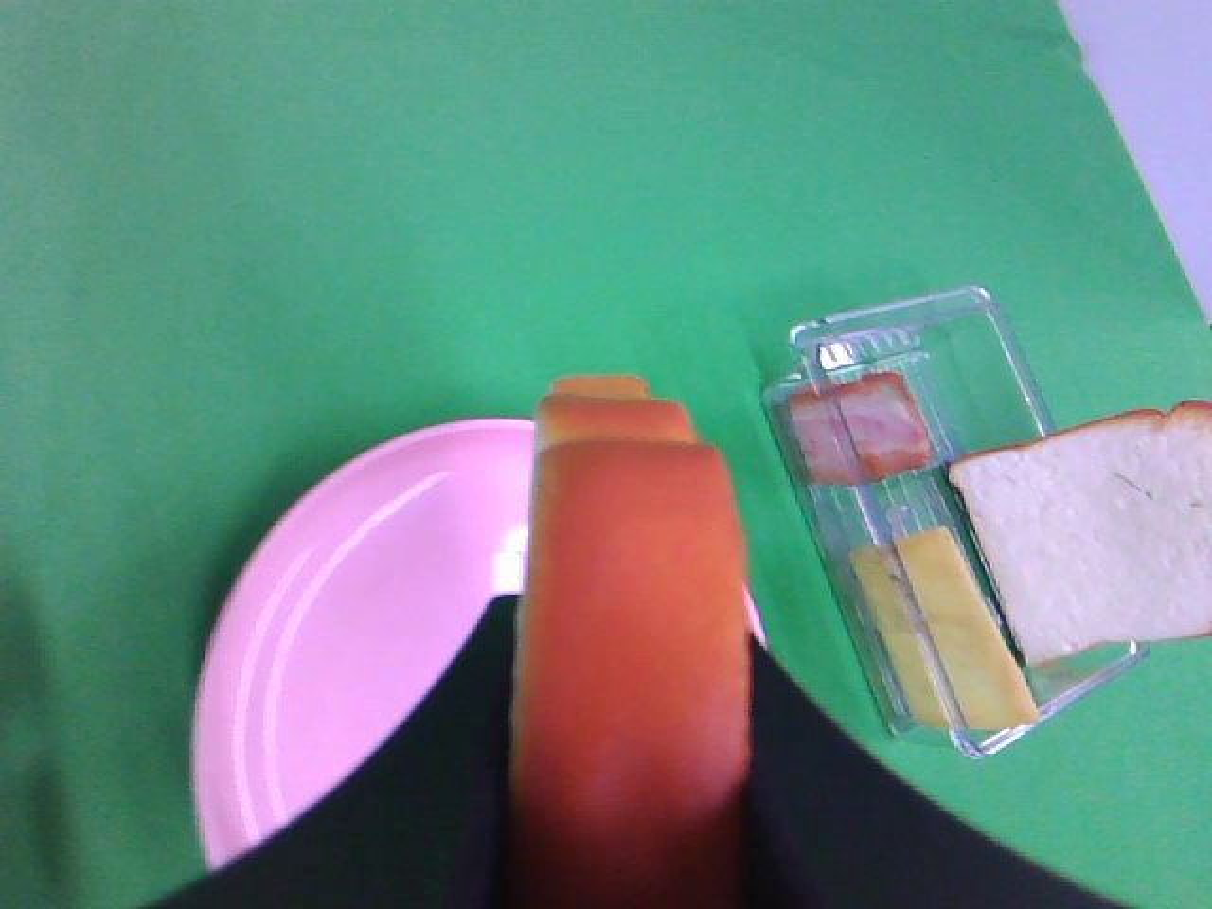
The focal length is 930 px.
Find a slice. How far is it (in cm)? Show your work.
Location: (629, 758)
Endpoints: (516, 673), (749, 677)
Apparent span = sqrt((749 - 516)^2 + (677 - 673)^2) = 233 px
Physical span ≈ 2.0 cm
Depth = focal length * physical span / apparent span = 930 * 2.0 / 233 = 8.0 cm
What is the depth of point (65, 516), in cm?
30.7
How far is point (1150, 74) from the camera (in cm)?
67.5
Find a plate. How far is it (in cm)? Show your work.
Location: (360, 597)
Endpoints: (193, 787), (519, 421)
Apparent span = sqrt((519 - 193)^2 + (787 - 421)^2) = 490 px
Physical span ≈ 16.0 cm
Depth = focal length * physical span / apparent span = 930 * 16.0 / 490 = 30.4 cm
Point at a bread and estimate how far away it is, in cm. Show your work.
Location: (1091, 516)
Endpoints: (1078, 429), (1116, 641)
Apparent span = sqrt((1116 - 1078)^2 + (641 - 429)^2) = 215 px
Physical span ≈ 10.0 cm
Depth = focal length * physical span / apparent span = 930 * 10.0 / 215 = 43.3 cm
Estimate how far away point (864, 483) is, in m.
0.404
